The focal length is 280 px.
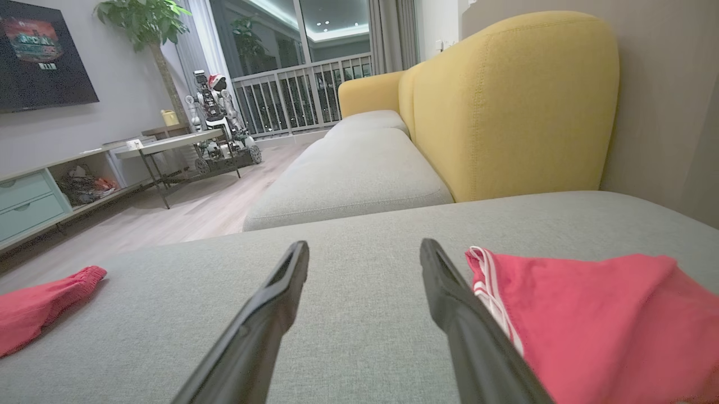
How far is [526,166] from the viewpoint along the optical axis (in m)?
0.611

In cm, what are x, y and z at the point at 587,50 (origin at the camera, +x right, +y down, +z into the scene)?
(43.5, -33.2, 50.8)

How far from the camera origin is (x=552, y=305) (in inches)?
9.00

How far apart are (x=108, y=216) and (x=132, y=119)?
46.83 inches

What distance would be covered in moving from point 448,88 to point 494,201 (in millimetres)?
356

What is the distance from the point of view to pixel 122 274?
0.462 metres

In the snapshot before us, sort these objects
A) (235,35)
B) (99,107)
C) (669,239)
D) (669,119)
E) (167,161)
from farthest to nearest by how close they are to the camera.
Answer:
1. (235,35)
2. (167,161)
3. (99,107)
4. (669,119)
5. (669,239)

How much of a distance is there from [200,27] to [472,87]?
4163mm

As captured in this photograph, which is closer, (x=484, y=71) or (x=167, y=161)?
(x=484, y=71)

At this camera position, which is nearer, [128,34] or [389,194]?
[389,194]

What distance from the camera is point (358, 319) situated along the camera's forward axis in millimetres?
279

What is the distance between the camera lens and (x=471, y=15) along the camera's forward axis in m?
1.395

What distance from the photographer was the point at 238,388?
60mm

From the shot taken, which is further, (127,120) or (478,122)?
(127,120)

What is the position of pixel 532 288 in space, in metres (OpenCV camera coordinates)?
(0.157, 0.058, 0.251)

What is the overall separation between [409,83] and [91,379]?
1.877 meters

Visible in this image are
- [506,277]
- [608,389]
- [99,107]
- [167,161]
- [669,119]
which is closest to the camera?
[608,389]

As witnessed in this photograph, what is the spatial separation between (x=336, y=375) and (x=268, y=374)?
18.3 centimetres

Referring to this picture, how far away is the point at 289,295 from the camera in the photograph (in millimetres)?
86

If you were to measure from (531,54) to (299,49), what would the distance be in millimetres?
3894

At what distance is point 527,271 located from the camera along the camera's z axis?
0.266 metres

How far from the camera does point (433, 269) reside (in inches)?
3.76

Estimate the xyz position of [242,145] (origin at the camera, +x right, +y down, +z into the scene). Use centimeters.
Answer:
(-128.1, -86.8, 302.6)
